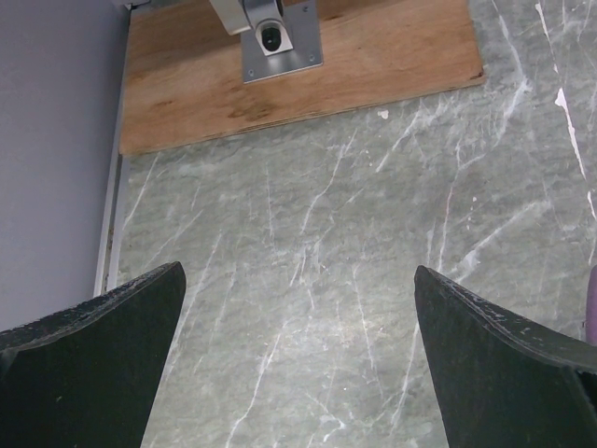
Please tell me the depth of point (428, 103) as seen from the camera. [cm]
43.4 cm.
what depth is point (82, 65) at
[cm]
55.0 cm.
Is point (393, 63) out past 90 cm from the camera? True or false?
False.
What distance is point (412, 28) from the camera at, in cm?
45.4 cm.
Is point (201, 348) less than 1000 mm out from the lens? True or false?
True.
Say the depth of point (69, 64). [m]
0.530 m.
